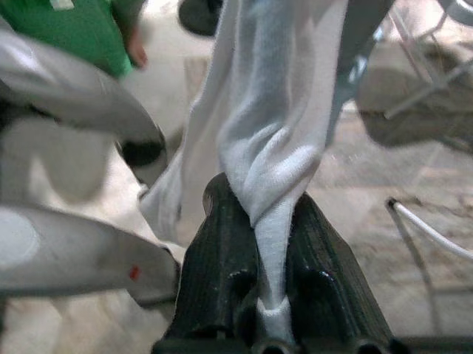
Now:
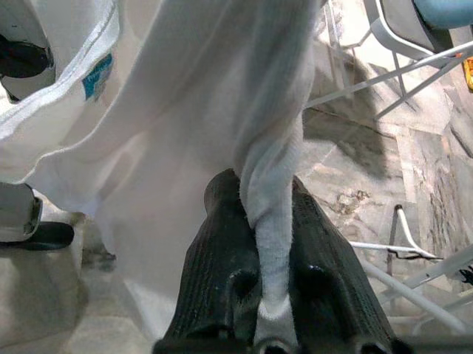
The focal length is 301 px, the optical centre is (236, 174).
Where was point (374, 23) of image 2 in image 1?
[449, 7]
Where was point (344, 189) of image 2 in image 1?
[465, 190]
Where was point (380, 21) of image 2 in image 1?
[456, 3]
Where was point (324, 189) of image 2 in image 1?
[440, 194]
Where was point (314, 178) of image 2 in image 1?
[424, 185]
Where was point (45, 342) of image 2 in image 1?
out of view
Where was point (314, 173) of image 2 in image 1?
[423, 180]
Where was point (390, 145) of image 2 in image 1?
out of view
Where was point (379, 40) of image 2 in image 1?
[459, 20]
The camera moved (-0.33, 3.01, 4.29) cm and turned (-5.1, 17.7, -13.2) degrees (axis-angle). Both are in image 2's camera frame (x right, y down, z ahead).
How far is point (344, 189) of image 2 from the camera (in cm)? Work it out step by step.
Same point in image 1: (465, 190)
Lens distortion: small
With the camera's turn undone = (465, 190) rotated by (5.1, -17.7, 13.2) degrees = (338, 197)
Disparity in y = 197 - 189 = 8 px, too small to triangulate
Estimated depth: about 111.9 cm
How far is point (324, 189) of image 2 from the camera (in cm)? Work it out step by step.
Same point in image 1: (440, 194)
Lens distortion: small
With the camera's turn undone = (440, 194) rotated by (5.1, -17.7, 13.2) degrees = (319, 196)
Disparity in y = 196 - 189 = 7 px, too small to triangulate
Estimated depth: about 108.6 cm
